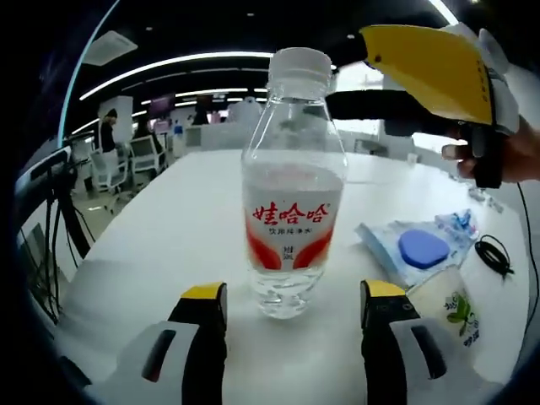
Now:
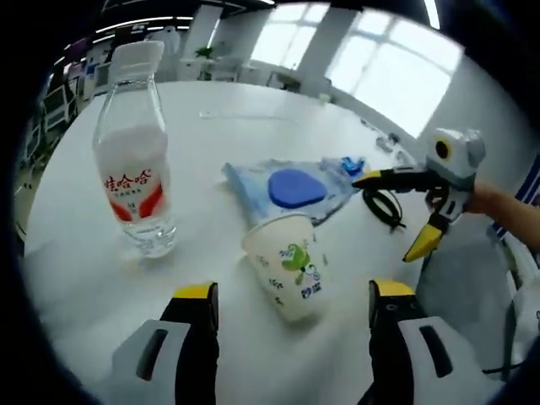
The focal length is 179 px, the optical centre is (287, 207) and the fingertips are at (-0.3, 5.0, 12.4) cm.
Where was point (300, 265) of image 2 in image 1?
[464, 315]
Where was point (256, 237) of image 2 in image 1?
[416, 296]
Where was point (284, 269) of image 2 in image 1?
[449, 322]
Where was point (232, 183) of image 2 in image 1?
[368, 244]
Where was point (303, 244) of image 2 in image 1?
[462, 293]
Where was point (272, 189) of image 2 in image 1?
[405, 250]
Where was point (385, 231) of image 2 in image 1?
[498, 280]
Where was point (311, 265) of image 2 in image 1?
[472, 313]
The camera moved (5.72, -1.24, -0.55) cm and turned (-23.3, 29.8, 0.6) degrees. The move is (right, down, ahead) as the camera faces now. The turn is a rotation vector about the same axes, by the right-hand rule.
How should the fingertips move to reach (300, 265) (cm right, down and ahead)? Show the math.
Same point in image 1: (464, 315)
Lens distortion: too large to triangulate
Depth ≈ 13.0 cm
Right of the camera ≈ 1.0 cm
Down from the camera ≈ 4.4 cm
From the fingertips = (right, down, depth) - fingertips = (1.0, 4.4, 13.0) - (-0.3, 5.0, 12.4) = (1.3, -0.6, 0.6) cm
If I closed now, would that point be between the fingertips? maybe
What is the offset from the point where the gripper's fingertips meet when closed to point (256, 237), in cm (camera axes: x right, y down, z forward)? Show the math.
Same point in image 1: (416, 296)
Lens distortion: too large to triangulate
Depth ≈ 14.1 cm
Right of the camera = (x - centre x) · depth / focal length = (256 - 287) · 14.1 / 179 = -2.4 cm
Down from the camera = (y - centre y) · depth / focal length = (237 - 207) · 14.1 / 179 = 2.4 cm
From the fingertips = (right, down, depth) - fingertips = (-2.4, 2.4, 14.1) - (-0.3, 5.0, 12.4) = (-2.1, -2.6, 1.7) cm
If I closed now, would that point be between the fingertips? no
